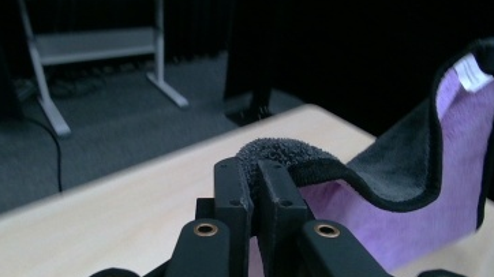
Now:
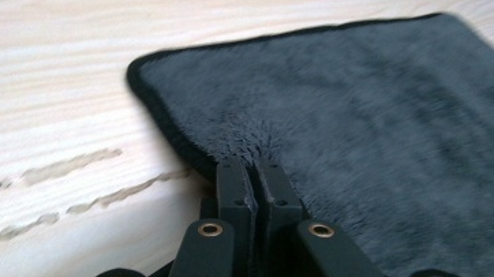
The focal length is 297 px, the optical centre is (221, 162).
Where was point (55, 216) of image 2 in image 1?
out of view
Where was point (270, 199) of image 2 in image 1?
on the gripper
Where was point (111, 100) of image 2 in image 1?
out of view
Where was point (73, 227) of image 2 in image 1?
out of view
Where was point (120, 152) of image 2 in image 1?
out of view
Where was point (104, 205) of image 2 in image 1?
out of view
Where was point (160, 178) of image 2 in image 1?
out of view
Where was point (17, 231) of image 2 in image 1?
out of view
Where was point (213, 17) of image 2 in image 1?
out of view
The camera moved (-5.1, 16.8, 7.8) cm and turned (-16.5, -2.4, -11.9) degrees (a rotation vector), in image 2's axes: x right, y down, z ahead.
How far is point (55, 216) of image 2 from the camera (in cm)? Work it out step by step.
Match in image 1: out of view, so can't triangulate
Depth: about 13.3 cm
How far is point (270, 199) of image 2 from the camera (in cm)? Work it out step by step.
Match in image 1: it moves with the camera, so can't triangulate
Depth: about 8.0 cm
